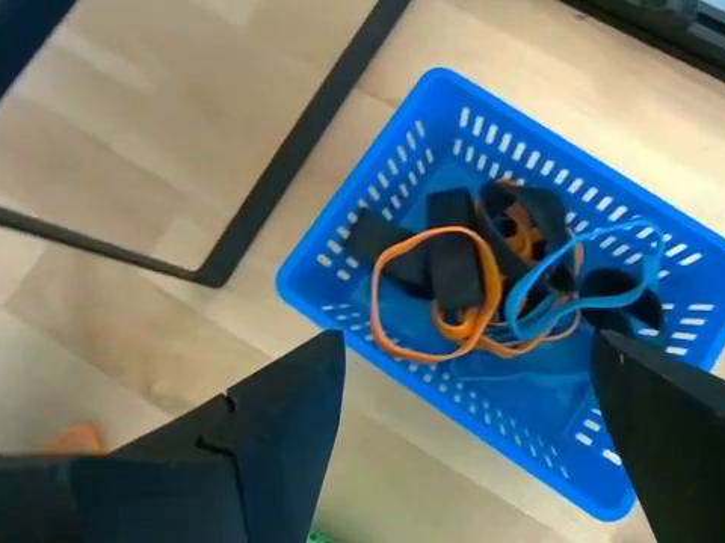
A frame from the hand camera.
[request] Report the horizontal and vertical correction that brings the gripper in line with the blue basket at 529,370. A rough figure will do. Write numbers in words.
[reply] three centimetres right and seven centimetres down
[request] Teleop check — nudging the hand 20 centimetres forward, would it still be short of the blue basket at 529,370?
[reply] no
